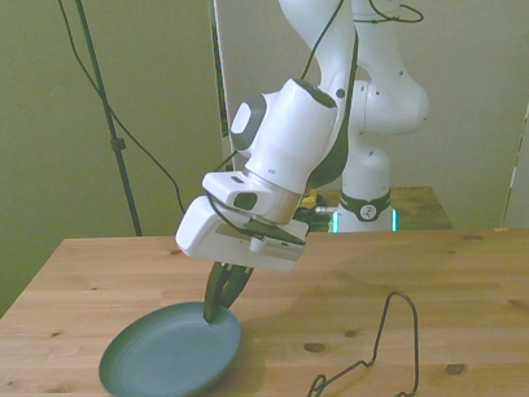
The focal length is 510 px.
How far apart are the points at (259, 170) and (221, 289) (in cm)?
17.7
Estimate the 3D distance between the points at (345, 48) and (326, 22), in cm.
4.6
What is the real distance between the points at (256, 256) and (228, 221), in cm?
7.8
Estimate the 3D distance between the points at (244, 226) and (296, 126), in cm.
14.5
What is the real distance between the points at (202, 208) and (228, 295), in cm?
15.2
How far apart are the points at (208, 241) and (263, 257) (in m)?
0.102
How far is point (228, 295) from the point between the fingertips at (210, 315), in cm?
4.3
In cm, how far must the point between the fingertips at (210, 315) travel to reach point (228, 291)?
4.6
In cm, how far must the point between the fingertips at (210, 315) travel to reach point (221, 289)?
5.2
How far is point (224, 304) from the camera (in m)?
0.731
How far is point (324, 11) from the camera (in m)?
0.725
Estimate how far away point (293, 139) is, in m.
0.627
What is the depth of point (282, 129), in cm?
62.8
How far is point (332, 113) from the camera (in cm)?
63.8
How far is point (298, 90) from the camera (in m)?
0.625
